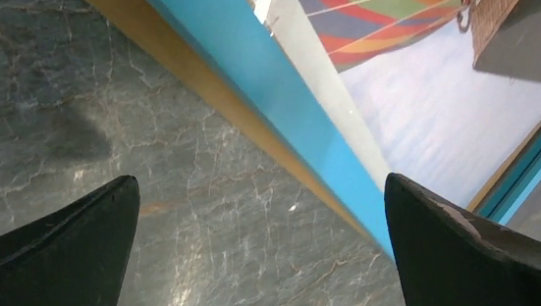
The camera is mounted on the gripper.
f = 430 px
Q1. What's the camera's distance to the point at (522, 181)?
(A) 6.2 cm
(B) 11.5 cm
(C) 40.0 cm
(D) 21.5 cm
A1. (C) 40.0 cm

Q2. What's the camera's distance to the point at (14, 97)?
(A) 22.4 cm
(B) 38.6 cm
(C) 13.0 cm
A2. (C) 13.0 cm

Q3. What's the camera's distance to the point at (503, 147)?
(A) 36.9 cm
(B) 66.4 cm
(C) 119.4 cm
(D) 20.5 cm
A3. (A) 36.9 cm

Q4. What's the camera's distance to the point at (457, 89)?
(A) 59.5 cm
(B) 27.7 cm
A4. (B) 27.7 cm

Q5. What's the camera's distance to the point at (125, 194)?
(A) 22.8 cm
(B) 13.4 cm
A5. (B) 13.4 cm

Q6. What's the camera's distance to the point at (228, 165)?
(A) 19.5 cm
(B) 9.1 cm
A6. (A) 19.5 cm

